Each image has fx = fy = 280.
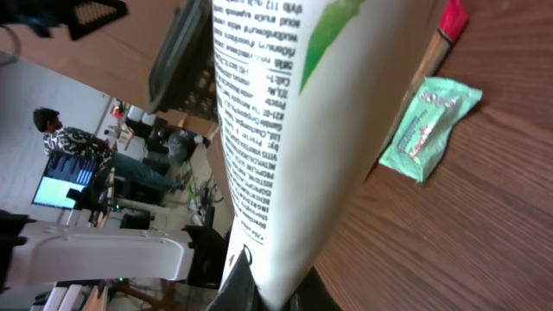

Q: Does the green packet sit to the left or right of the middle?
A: right
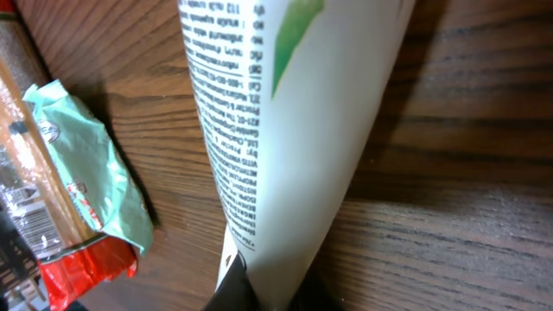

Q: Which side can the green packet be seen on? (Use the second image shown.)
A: left
